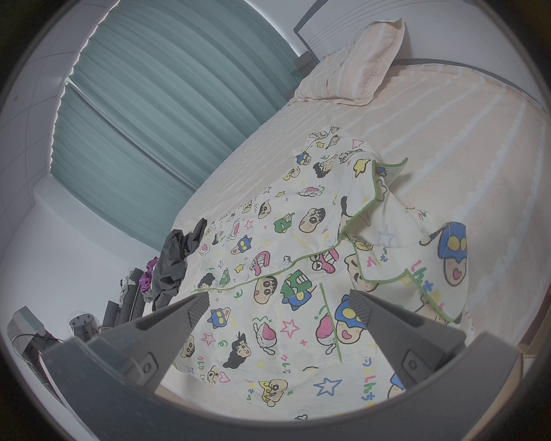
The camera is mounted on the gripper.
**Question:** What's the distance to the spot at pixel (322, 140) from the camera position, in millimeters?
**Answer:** 331 millimeters.

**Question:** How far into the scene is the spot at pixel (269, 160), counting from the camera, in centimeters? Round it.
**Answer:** 51 centimeters.

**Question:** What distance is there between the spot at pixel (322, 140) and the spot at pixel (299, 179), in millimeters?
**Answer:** 129 millimeters.

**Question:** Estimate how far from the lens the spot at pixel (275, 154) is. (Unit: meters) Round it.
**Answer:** 0.50 meters.

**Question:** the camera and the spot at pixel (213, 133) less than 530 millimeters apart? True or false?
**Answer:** False.

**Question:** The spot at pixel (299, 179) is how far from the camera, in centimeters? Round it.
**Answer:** 31 centimeters.

